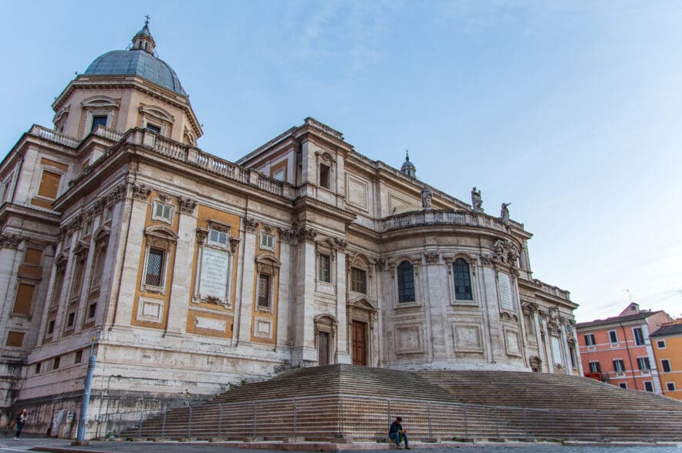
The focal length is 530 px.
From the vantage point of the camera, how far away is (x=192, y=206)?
23.3 m

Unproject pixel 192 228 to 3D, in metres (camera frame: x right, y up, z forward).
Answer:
(-6.47, -0.08, 23.16)

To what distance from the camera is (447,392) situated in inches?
899

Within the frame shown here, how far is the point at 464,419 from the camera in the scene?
16.8 m

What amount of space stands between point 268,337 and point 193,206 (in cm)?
682

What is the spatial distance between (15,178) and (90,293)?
449 inches

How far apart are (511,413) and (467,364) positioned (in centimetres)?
845

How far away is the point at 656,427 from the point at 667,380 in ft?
120

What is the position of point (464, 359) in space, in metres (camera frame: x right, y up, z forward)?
(6.38, -6.90, 28.04)

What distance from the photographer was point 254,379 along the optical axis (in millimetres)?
23055

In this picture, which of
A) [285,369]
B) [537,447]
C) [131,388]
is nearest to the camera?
[537,447]

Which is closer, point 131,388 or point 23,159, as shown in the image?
point 131,388

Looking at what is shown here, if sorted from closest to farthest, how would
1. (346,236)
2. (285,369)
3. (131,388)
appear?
(131,388) → (285,369) → (346,236)

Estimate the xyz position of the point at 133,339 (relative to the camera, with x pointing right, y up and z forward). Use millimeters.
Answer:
(-7781, -4227, 19986)

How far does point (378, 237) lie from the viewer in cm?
3158

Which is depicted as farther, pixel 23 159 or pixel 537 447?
pixel 23 159

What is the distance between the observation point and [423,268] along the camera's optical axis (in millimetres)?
30123

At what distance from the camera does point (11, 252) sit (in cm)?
2657

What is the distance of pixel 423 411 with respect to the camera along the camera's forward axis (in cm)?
1698

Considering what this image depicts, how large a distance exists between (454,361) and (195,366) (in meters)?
13.4

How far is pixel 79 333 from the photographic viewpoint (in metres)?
21.0

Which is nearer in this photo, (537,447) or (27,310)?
(537,447)

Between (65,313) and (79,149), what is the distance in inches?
414
